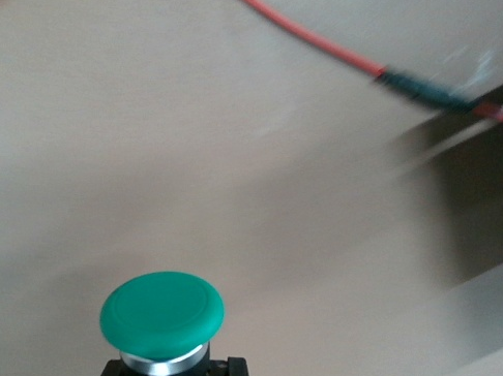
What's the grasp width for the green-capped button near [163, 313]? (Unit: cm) 3.9 centimetres
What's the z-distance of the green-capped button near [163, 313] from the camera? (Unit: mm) 127 millimetres
